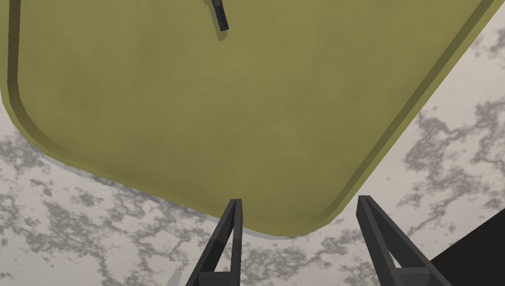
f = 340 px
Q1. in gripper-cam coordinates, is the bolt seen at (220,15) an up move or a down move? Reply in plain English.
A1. For pointing at the bolt seen at (220,15), the required shift in the wrist image is up.

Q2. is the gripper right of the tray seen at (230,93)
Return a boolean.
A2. True

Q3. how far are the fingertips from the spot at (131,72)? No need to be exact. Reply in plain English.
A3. The straight-line distance between the gripper tips and the spot at (131,72) is 18 centimetres.

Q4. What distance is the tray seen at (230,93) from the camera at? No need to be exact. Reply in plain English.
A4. The camera is separated from the tray seen at (230,93) by 24 centimetres.

